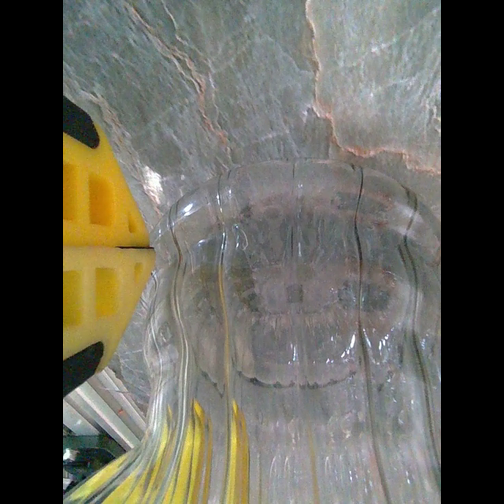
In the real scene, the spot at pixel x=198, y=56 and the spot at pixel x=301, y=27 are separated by 2.7 cm, point to point.
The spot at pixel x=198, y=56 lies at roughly 8.1 cm from the camera.
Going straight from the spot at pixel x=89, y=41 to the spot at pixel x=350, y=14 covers 6.6 cm.
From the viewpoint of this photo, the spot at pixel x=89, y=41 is 7.9 cm away.
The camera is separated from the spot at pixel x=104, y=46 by 8.0 cm.
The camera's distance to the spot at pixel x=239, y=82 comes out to 8.5 cm.
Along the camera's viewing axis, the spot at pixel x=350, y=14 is 7.4 cm out.
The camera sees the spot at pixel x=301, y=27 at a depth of 7.6 cm.
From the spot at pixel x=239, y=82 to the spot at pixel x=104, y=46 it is 3.6 cm.
